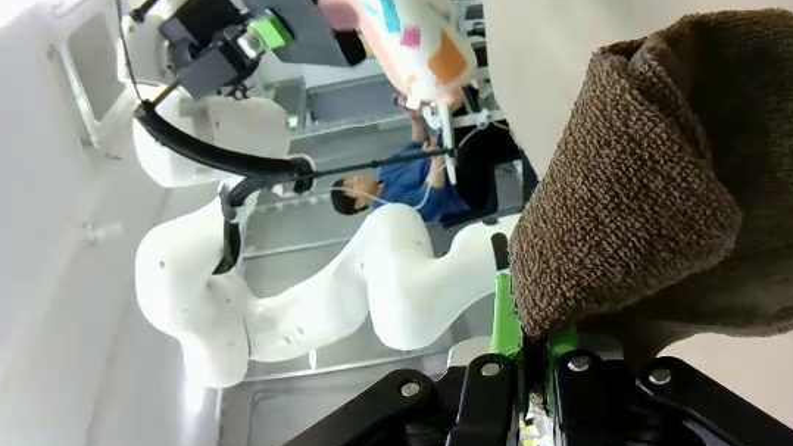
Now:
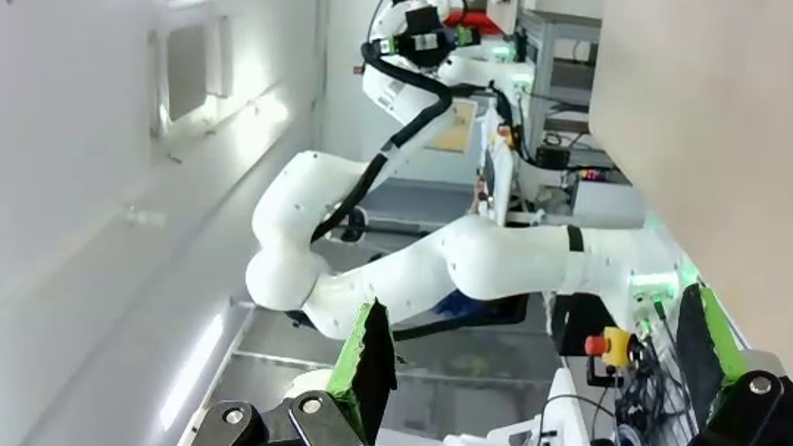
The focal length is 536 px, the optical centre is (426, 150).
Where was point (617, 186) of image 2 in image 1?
hidden
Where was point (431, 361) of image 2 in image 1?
hidden
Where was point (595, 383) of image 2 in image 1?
hidden
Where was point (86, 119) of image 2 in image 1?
[14, 166]
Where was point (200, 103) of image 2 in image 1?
[121, 90]
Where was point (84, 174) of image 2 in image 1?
[32, 218]
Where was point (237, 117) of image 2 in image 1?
hidden
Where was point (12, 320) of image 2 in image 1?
[21, 388]
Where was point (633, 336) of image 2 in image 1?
hidden
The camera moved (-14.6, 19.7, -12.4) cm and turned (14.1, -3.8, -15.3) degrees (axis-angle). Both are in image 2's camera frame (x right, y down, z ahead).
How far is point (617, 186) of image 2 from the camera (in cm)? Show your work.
Match in image 1: hidden, so can't triangulate
Depth by eye ~ 227.5 cm
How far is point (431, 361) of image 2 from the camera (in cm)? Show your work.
Match in image 1: hidden, so can't triangulate
Depth by eye ~ 383.7 cm
